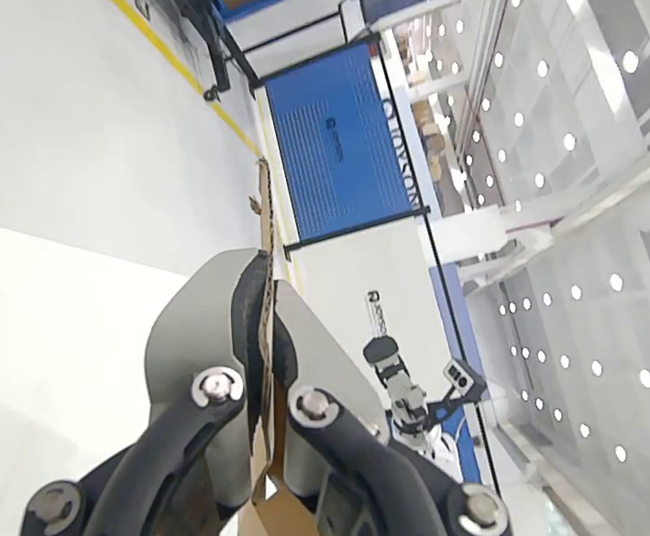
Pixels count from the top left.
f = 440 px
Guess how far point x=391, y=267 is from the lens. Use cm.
Approx. 346.3 cm.
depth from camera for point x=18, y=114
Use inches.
Approx. 44.8 in.
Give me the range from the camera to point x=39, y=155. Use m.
Approx. 1.178 m.
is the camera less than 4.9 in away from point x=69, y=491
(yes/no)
Yes.
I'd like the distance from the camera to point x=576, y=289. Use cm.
Approx. 608.7 cm.
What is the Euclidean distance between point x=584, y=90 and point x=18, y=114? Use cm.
Approx. 515.8 cm.
